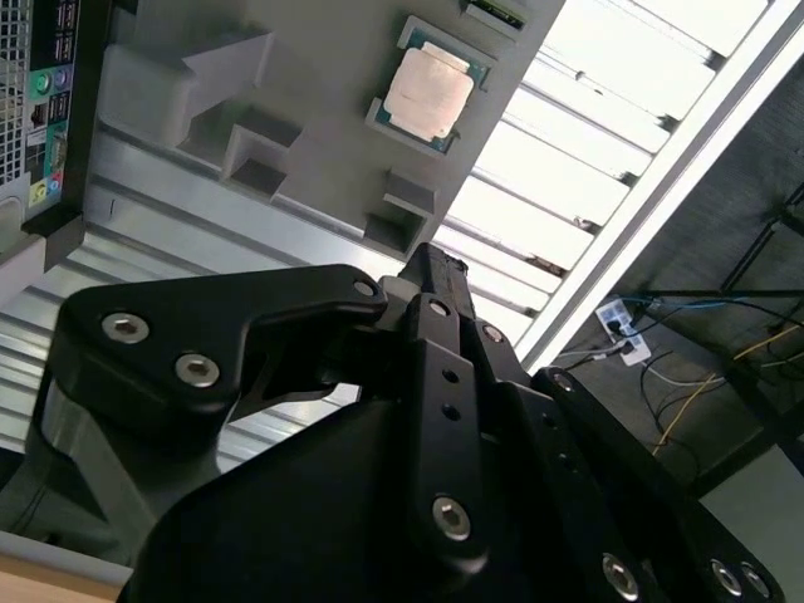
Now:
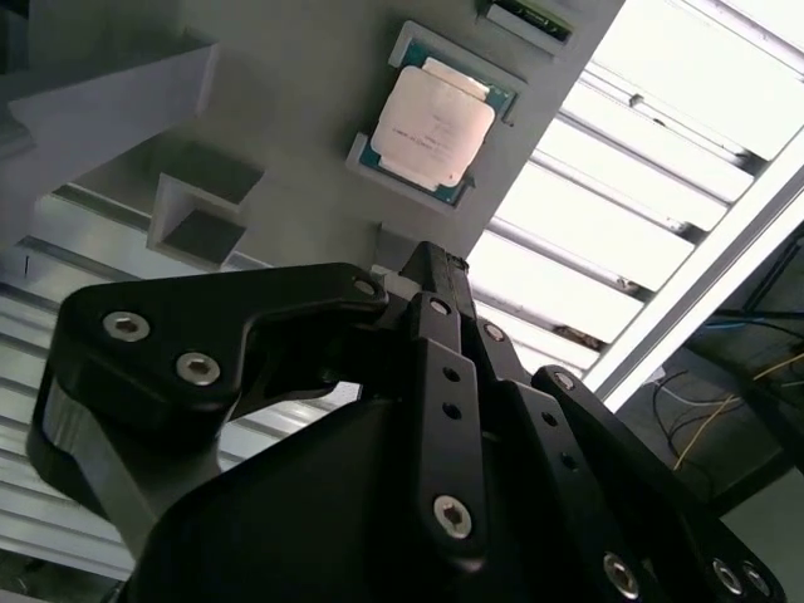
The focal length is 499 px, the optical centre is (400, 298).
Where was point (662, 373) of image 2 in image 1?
[648, 353]
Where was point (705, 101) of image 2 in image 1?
[630, 75]
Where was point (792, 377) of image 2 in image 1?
[770, 357]
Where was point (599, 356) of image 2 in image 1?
[561, 281]
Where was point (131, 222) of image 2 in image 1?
[196, 171]
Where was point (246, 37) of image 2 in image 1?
[294, 27]
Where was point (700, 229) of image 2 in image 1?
[634, 175]
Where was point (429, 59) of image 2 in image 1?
[426, 43]
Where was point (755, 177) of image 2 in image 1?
[671, 134]
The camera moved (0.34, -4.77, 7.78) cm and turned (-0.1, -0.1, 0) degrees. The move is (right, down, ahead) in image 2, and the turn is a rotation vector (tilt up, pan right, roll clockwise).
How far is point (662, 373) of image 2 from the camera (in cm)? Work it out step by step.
Match in image 1: (648, 353)
Lens distortion: small
With the camera's turn undone = (648, 353) rotated by (0.1, 0.1, 0) degrees = (649, 352)
Shift in y = 352 - 373 = -21 px
Pixels from centre = 352 - 298 = 54 px
Depth = (focal length * move down - pixels from centre * move ahead) / shift = (499 * (-4.77) - 54 * 7.78) / (-21) = (-2380.23 - 420.12) / (-21) = -2800.35 / (-21) = 133.3 cm
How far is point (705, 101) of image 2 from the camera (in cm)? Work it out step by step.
Match in image 1: (630, 75)
Lens distortion: small
With the camera's turn undone = (630, 75) rotated by (0.1, 0.1, 0) degrees = (631, 74)
Shift in x = 631 - 705 = -74 px
Pixels from centre = 631 - 400 = 231 px
Depth = (focal length * move right - pixels from centre * move ahead) / shift = (499 * 0.34 - 231 * 7.78) / (-74) = (169.66 - 1797.18) / (-74) = -1627.52 / (-74) = 22.0 cm
